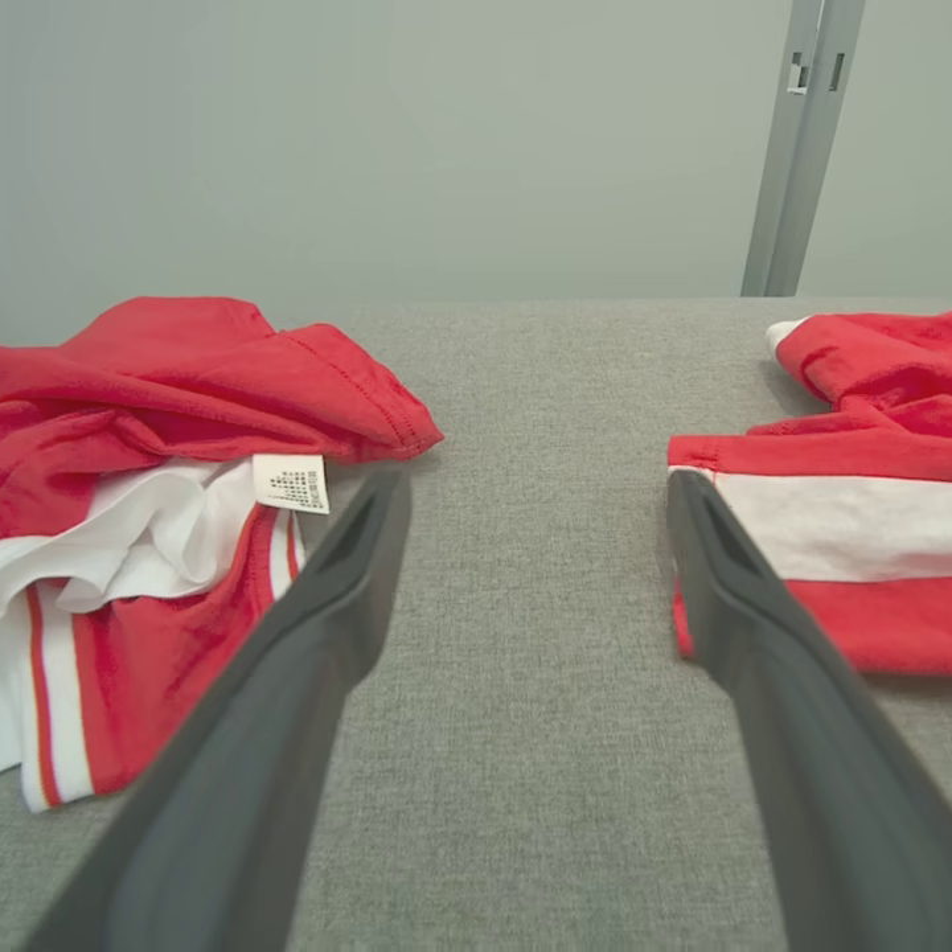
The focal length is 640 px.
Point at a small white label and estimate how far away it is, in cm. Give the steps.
Pixel: (286, 474)
Opposite edges: (256, 482), (326, 484)
Span in the image = √((326 − 256)² + (484 − 482)²) = 70 px
True span ≈ 2.5 cm
Distance from the camera = focal length × true span ÷ span in the image = 640 × 2.5 ÷ 70 = 22.9 cm
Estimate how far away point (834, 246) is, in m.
0.75
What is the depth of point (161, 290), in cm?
72.6
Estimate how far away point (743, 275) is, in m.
0.76
